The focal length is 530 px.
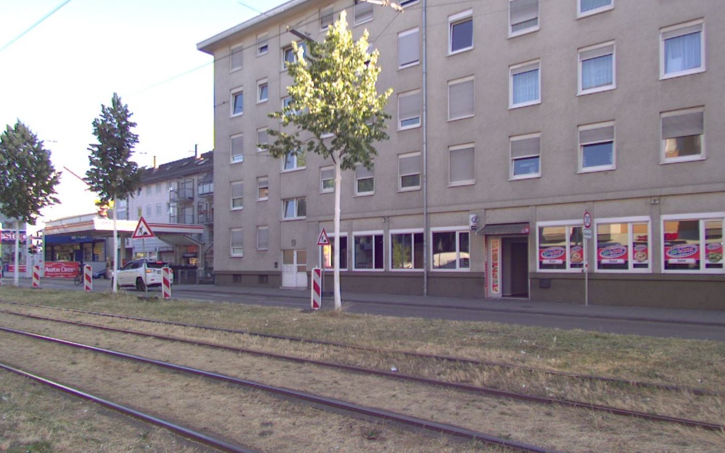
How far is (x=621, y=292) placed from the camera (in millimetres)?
18513

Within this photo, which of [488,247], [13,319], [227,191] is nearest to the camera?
[13,319]

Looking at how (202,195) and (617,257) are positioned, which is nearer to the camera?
(617,257)

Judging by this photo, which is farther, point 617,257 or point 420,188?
point 420,188

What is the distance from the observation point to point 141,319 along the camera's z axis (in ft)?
43.8

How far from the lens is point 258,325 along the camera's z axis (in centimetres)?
1167

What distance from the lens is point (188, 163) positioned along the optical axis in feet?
214

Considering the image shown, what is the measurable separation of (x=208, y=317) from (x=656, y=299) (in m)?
14.3

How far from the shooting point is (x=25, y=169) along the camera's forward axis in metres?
25.0

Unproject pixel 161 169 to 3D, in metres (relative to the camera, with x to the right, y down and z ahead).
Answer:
(-27.82, -7.63, 71.48)

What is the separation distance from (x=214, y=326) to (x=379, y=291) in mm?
13202

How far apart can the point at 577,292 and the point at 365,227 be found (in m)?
9.67

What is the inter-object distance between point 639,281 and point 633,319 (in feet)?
11.1

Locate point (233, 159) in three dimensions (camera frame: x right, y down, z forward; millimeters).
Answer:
(-7730, -3879, 31365)

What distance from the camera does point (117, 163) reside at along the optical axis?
18687 millimetres

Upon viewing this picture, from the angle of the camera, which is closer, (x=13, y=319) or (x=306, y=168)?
(x=13, y=319)

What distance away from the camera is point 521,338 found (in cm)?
928

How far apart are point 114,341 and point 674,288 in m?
16.7

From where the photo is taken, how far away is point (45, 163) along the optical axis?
26033 mm

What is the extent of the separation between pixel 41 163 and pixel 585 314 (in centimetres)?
2556

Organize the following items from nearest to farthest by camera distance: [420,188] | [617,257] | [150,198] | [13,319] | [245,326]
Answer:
[245,326] < [13,319] < [617,257] < [420,188] < [150,198]

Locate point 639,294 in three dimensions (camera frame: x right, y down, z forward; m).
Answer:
(9.14, 2.22, 18.13)

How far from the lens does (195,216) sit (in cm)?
5849
